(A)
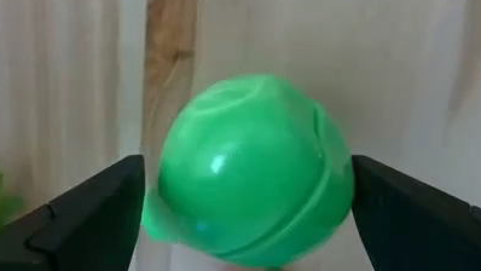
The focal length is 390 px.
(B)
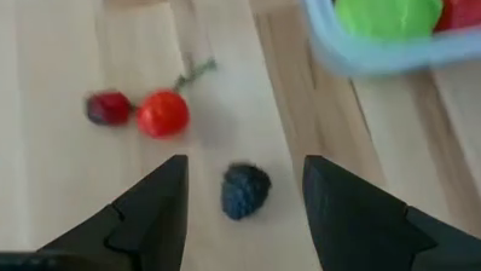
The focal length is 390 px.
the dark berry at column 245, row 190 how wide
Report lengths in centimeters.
About 2.1 centimetres.

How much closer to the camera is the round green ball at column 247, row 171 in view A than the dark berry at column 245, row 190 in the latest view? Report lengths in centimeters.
8.8 centimetres.

